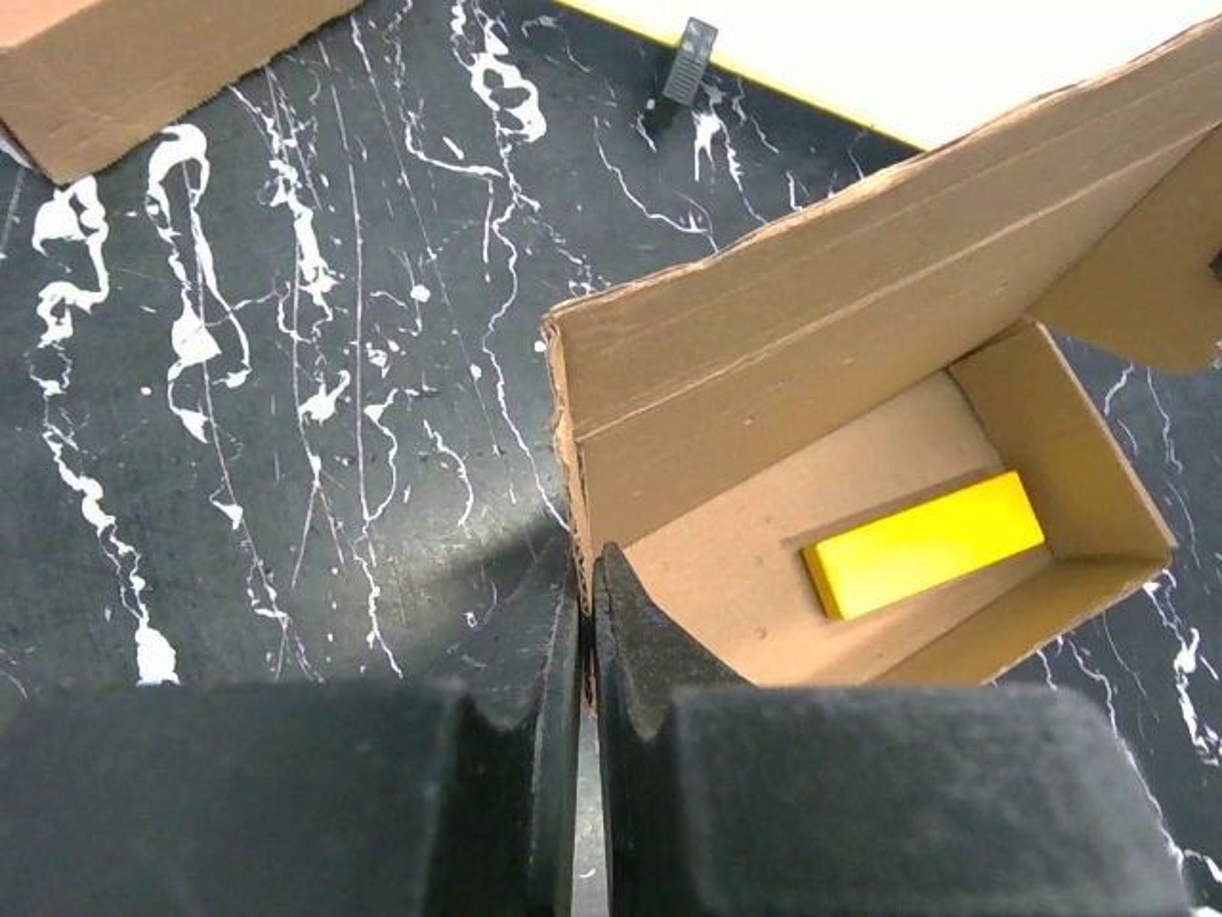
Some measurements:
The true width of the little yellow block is 3 centimetres.
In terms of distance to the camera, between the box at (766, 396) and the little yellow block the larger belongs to the little yellow block.
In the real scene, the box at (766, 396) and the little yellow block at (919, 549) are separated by 14 centimetres, point to point.
